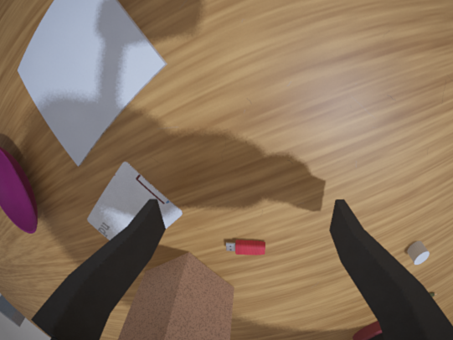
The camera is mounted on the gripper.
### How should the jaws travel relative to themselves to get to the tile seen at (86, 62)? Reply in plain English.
To get to the tile seen at (86, 62): 9.7 cm to the left, 9.6 cm up and 1.2 cm forward.

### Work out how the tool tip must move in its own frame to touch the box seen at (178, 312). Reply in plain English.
Estimate: 4.3 cm to the left, 5.5 cm down and 3.7 cm back.

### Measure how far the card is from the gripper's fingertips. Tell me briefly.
Roughly 8.9 cm.

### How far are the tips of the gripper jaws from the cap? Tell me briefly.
16.4 cm, roughly.

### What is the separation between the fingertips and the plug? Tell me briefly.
About 3.6 cm.

